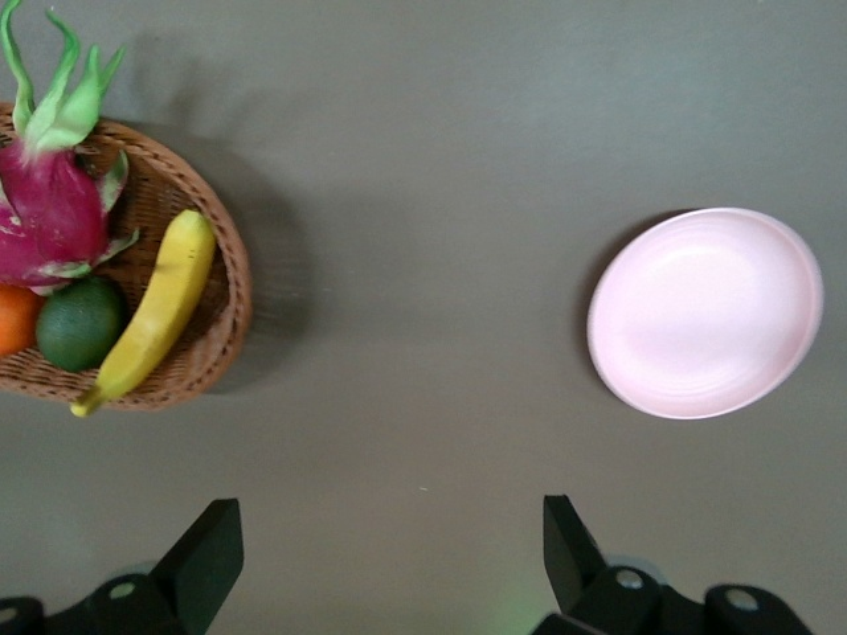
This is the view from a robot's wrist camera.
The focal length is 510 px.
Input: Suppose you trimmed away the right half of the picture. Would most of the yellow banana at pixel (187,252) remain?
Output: yes
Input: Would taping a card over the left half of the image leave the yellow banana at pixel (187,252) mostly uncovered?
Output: no
